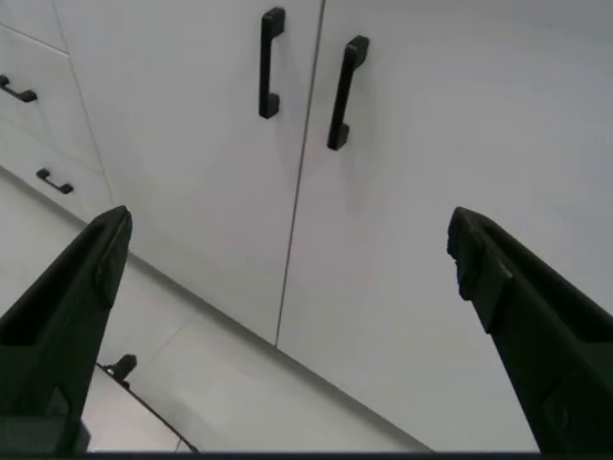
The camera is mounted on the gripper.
1. Work out how far the surface at (119, 237) is from the surface at (478, 438).
A. 350 millimetres
B. 602 millimetres
C. 1038 millimetres
D. 203 millimetres
B
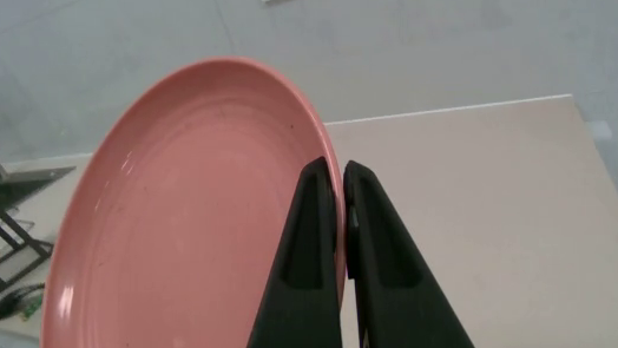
2. Work out how far the surface at (258, 151) is from the surface at (446, 333).
A. 101 millimetres
B. 49 millimetres
A
